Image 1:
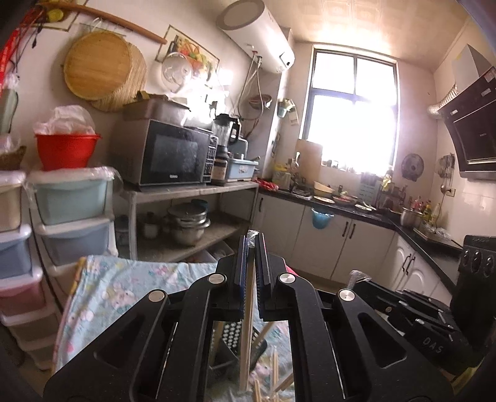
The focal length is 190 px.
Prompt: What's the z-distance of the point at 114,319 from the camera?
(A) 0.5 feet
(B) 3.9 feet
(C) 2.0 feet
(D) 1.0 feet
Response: (D)

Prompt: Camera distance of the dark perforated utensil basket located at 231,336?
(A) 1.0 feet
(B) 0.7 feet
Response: (A)

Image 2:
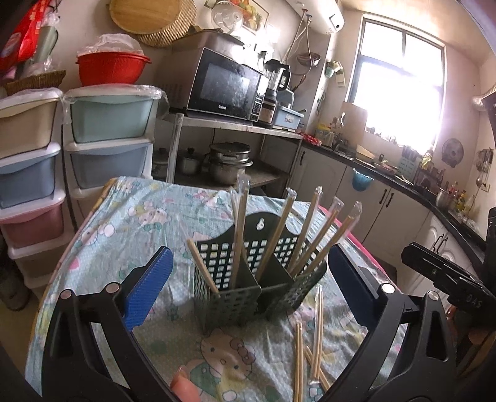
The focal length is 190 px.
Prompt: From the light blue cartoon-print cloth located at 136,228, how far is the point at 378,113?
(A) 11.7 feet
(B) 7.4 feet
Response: (B)

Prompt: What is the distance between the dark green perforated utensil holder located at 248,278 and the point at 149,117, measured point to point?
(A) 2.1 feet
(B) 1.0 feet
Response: (A)

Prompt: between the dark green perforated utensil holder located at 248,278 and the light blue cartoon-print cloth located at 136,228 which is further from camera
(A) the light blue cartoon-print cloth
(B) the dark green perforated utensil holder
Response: (A)

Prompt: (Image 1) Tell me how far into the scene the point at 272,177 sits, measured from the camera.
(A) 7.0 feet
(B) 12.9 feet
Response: (A)

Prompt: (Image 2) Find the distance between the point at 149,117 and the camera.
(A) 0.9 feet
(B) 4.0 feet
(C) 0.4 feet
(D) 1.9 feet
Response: (D)

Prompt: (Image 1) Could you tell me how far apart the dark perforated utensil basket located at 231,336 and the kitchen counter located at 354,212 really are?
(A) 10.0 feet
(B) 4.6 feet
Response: (B)

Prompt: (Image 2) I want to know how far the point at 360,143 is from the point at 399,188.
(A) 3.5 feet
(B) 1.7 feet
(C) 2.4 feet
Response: (C)

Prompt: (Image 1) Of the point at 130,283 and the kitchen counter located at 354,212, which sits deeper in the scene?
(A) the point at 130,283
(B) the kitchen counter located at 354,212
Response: (B)

